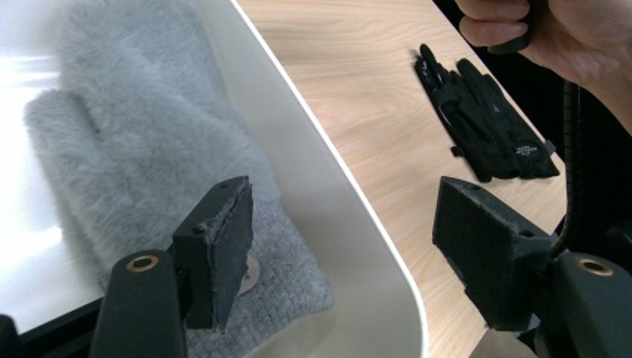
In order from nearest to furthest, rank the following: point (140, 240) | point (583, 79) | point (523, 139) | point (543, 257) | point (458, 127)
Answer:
point (543, 257), point (140, 240), point (583, 79), point (458, 127), point (523, 139)

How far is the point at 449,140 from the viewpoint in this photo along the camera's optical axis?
40.4 centimetres

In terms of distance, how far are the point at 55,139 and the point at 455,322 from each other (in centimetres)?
30.4

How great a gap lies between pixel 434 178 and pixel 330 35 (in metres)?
0.210

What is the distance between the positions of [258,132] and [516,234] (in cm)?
15.4

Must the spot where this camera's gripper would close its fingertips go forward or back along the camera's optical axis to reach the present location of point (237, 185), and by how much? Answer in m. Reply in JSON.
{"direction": "back", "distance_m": 0.021}

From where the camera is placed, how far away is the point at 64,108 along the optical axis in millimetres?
157

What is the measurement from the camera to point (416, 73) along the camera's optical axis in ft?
1.465

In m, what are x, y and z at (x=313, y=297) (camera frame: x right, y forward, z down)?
(-0.001, 0.156, 0.057)

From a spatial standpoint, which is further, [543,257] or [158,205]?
[158,205]

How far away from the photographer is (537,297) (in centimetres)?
6.8

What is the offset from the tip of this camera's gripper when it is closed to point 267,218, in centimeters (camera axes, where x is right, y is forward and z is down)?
(-3.4, 4.8, 1.2)

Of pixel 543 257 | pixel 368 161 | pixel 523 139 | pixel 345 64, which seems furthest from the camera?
pixel 523 139

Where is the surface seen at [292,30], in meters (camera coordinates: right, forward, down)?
(-0.026, 0.360, -0.166)

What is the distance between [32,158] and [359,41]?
36.1cm

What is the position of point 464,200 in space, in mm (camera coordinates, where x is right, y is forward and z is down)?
(40, 87, 6)

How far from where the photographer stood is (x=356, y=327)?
0.175 meters

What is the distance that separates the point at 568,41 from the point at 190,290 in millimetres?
245

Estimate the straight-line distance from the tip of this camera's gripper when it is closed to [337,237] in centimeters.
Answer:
6.3

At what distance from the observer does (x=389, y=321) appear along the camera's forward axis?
0.517 ft

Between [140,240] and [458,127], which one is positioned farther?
[458,127]

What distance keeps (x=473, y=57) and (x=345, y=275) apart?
0.546 m

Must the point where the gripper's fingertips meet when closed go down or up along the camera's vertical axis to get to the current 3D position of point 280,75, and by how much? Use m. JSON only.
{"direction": "up", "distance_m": 0.063}

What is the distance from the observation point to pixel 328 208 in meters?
0.172

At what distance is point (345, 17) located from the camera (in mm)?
428

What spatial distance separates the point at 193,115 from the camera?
0.163 metres

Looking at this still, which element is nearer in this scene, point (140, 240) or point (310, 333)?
point (140, 240)
